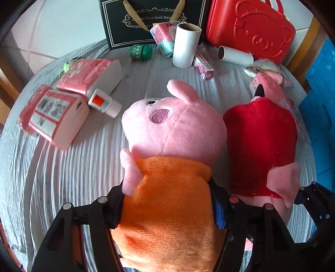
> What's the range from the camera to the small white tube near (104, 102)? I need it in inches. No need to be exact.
7 inches
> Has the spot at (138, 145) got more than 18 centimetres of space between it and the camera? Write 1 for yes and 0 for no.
0
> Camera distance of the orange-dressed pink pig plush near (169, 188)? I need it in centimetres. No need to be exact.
8 centimetres
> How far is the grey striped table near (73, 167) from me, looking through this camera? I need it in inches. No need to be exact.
6 inches
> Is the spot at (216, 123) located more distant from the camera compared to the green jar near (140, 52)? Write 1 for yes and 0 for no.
0
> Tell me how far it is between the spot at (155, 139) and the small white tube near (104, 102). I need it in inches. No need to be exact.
5 inches
